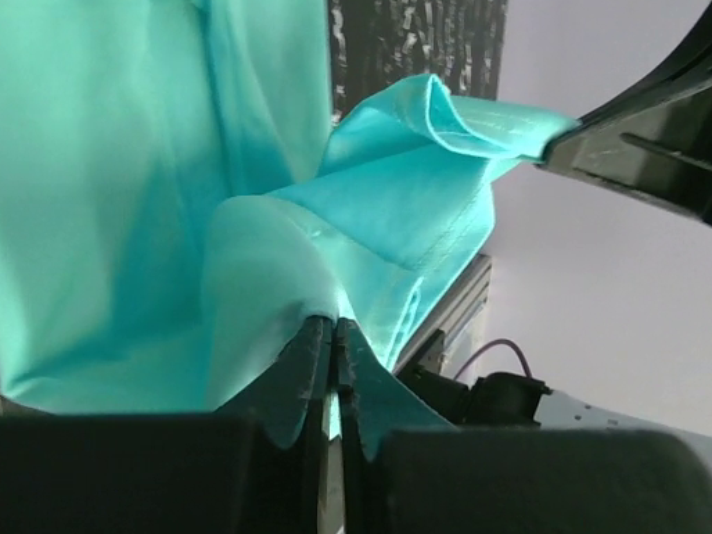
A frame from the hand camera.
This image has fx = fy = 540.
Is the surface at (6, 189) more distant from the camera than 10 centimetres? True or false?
true
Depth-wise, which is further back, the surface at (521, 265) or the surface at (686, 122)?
the surface at (521, 265)
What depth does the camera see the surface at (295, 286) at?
about 15.8 centimetres
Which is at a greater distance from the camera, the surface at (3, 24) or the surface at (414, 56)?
the surface at (414, 56)
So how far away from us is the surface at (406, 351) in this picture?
about 61.0 centimetres
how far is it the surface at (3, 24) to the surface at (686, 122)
about 27.2 centimetres
